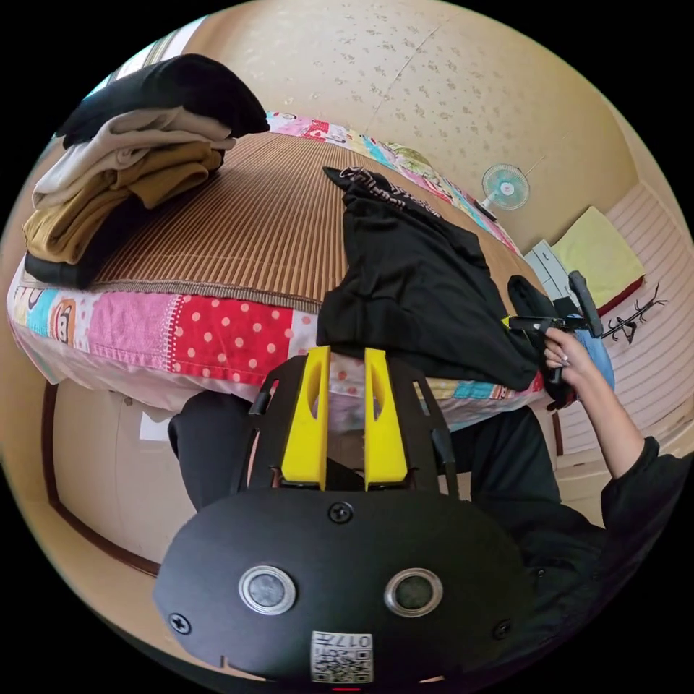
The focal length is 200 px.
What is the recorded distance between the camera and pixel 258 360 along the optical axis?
0.190 metres

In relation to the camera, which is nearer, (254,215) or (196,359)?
(196,359)

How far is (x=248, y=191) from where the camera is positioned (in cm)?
26.5

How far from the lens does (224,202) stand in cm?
23.5

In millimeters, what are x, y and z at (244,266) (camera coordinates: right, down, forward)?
(-121, -99, 200)

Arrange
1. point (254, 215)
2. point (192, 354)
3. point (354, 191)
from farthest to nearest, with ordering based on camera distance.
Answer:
1. point (354, 191)
2. point (254, 215)
3. point (192, 354)

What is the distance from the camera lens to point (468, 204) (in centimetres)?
103.3

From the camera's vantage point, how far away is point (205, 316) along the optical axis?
0.171 m

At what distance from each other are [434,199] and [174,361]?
1.004 meters

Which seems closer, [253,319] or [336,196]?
[253,319]

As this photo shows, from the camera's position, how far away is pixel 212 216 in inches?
8.46

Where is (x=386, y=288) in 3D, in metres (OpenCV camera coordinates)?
(0.046, -0.085, 0.255)

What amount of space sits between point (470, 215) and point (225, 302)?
1.254m

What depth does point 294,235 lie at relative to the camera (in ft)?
0.822

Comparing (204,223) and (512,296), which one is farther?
(512,296)

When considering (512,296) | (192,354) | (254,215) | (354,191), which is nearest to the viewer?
(192,354)

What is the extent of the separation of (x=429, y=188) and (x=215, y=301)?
43.50 inches

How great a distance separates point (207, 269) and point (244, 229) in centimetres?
8.8

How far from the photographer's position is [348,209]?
0.320 meters

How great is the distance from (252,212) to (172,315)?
20.1 centimetres

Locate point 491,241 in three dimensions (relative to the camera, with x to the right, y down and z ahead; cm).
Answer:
(68.4, -55.2, 76.4)

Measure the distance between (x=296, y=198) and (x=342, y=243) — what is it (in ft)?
0.469

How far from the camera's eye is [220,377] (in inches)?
7.15
